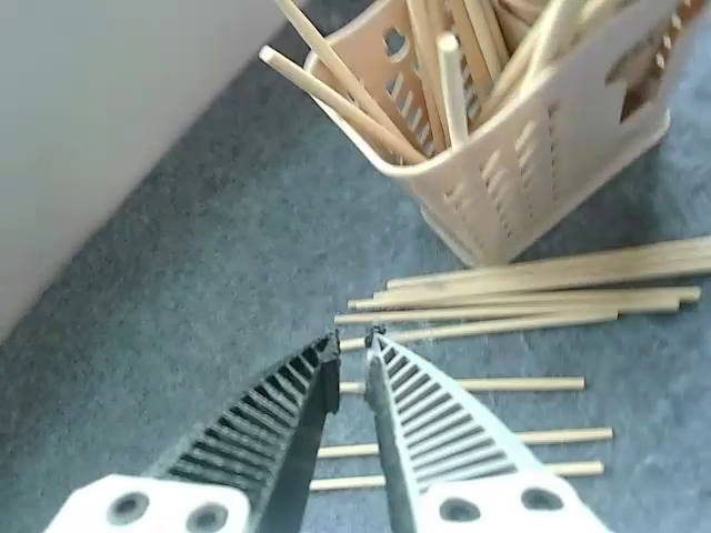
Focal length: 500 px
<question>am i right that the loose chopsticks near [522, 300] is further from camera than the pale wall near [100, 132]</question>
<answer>no</answer>
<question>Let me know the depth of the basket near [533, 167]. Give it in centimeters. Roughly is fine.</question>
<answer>~22 centimeters</answer>
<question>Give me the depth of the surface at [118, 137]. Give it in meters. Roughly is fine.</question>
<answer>~0.41 meters</answer>
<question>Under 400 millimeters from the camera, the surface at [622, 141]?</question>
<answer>yes</answer>
